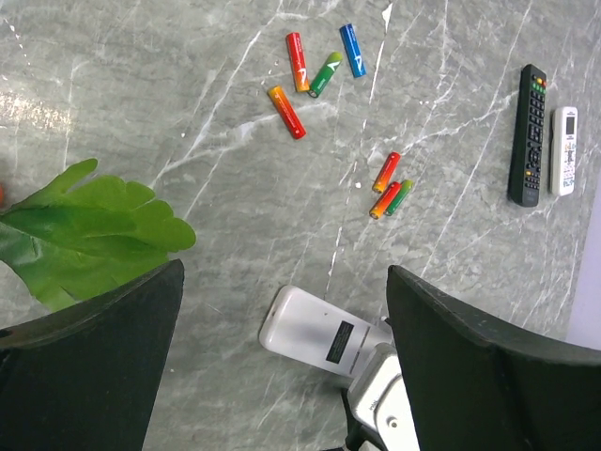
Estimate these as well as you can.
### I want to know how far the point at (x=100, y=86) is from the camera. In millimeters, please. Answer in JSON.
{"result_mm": 218}

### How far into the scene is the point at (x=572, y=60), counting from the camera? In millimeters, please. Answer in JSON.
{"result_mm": 570}

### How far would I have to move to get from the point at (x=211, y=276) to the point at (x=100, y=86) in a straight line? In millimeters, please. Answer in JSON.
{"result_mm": 142}

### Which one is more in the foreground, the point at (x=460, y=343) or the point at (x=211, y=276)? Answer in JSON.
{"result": "point at (x=460, y=343)"}

